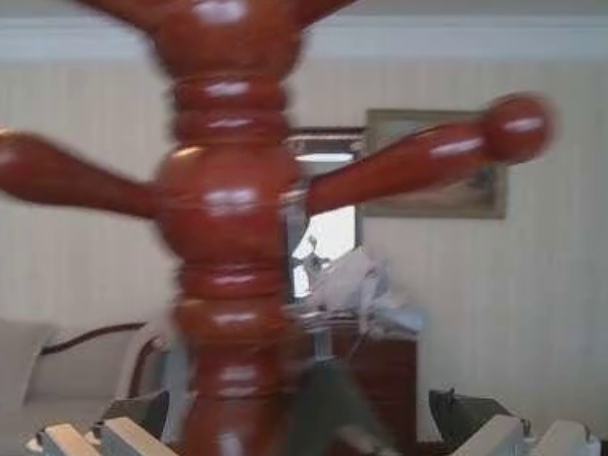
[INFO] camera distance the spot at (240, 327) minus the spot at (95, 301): -10.5 feet.
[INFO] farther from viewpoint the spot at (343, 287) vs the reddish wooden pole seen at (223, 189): The spot at (343, 287).
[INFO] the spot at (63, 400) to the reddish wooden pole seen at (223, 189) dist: 11.1 feet.
